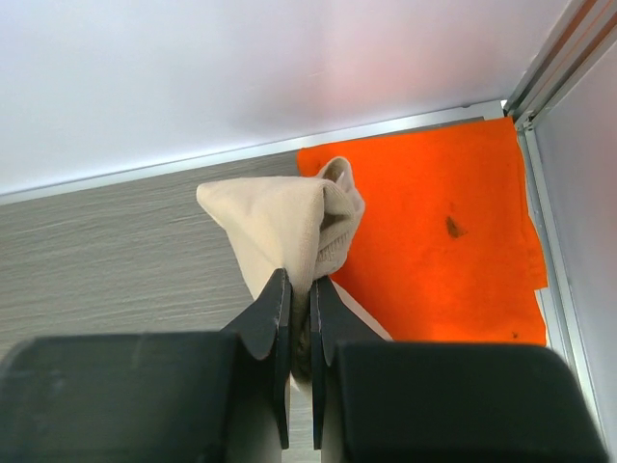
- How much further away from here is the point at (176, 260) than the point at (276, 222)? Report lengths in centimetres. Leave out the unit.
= 29.8
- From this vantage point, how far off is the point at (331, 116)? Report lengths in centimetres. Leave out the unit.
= 38.1
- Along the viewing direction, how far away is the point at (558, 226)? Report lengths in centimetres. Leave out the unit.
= 36.2
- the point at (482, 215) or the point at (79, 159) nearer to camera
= point at (482, 215)
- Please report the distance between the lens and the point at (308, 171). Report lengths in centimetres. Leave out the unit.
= 38.2
